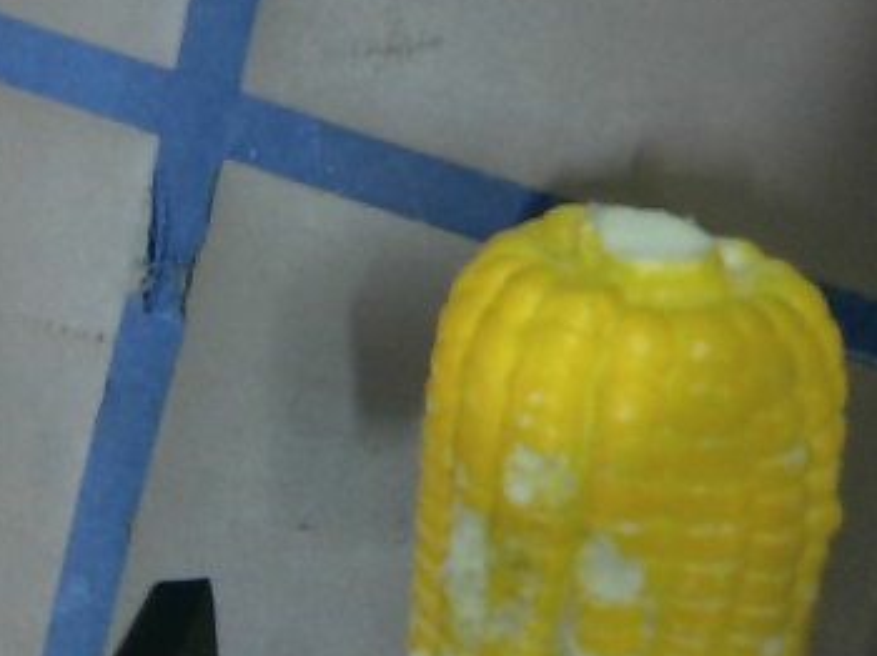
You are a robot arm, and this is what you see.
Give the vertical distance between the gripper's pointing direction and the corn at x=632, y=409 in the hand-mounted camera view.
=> 3.9 cm up in the wrist view.
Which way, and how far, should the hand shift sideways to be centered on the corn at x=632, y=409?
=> It comes to 0.4 cm right.
